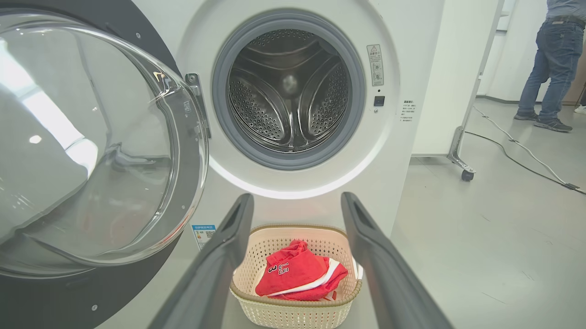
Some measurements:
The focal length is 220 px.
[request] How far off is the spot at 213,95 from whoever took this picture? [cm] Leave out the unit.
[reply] 48.3
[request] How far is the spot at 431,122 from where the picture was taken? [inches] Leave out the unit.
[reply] 45.3
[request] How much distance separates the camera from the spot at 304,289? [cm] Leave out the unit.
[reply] 50.3
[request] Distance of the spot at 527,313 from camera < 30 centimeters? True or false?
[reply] false
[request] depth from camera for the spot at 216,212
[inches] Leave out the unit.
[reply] 24.5
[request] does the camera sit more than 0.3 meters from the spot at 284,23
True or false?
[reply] true
